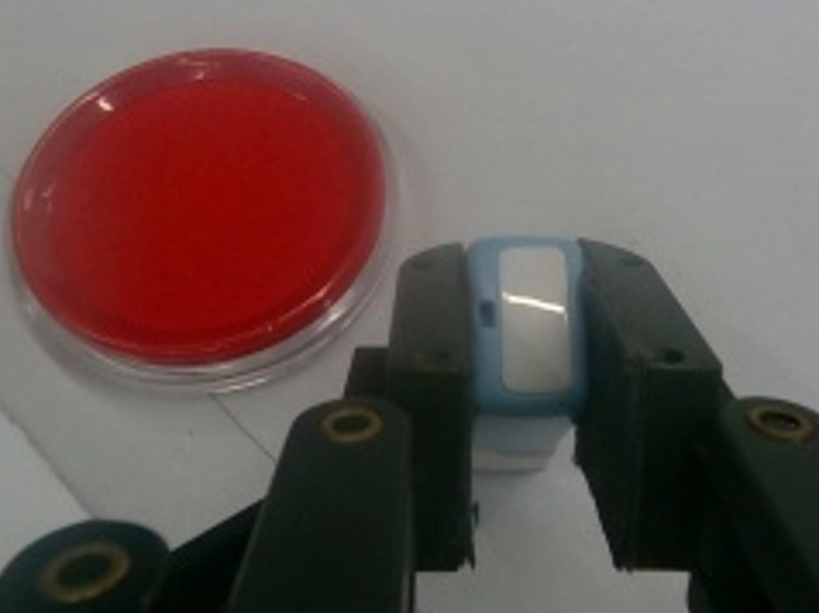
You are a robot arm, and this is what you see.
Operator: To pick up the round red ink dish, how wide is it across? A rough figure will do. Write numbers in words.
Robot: three inches
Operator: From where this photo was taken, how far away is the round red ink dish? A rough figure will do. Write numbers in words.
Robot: six inches
